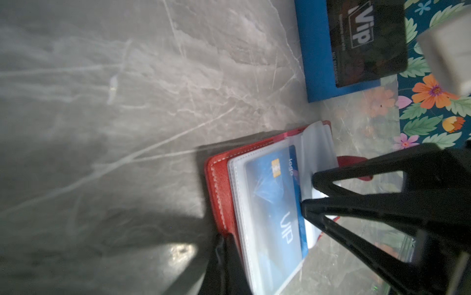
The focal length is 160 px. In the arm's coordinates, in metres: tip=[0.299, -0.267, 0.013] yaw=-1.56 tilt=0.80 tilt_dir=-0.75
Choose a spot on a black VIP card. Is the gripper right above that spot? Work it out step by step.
Black VIP card: pixel (367, 27)
Going straight down, the gripper lands at: (226, 239)
Error right in the picture ≈ 0.108 m
Error up in the picture ≈ 0.145 m
Picture right, in the arm's axes = (cos(yaw), sin(yaw)) = (cos(-1.56), sin(-1.56)) = (0.011, -1.000)
Picture up, in the arm's axes = (-sin(yaw), cos(yaw)) = (1.000, 0.011)
Move = error right · picture right + error up · picture up = 0.108 · (0.011, -1.000) + 0.145 · (1.000, 0.011) = (0.146, -0.106) m
New position = tip + move = (0.299, -0.267) + (0.146, -0.106) = (0.445, -0.373) m
Distance to move = √(0.146² + (-0.106)²) = 0.180 m
Lined up (within 0.02 m)? 0.180 ≥ 0.02, so no
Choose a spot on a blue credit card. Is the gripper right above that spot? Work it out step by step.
Blue credit card: pixel (272, 172)
Going straight down, the gripper lands at: (226, 239)
Error right in the picture ≈ 0.029 m
Error up in the picture ≈ 0.036 m
Picture right, in the arm's axes = (cos(yaw), sin(yaw)) = (cos(-1.56), sin(-1.56)) = (0.011, -1.000)
Picture up, in the arm's axes = (-sin(yaw), cos(yaw)) = (1.000, 0.011)
Move = error right · picture right + error up · picture up = 0.029 · (0.011, -1.000) + 0.036 · (1.000, 0.011) = (0.036, -0.029) m
New position = tip + move = (0.299, -0.267) + (0.036, -0.029) = (0.335, -0.296) m
Distance to move = √(0.036² + (-0.029)²) = 0.046 m
Lined up (within 0.02 m)? 0.046 ≥ 0.02, so no
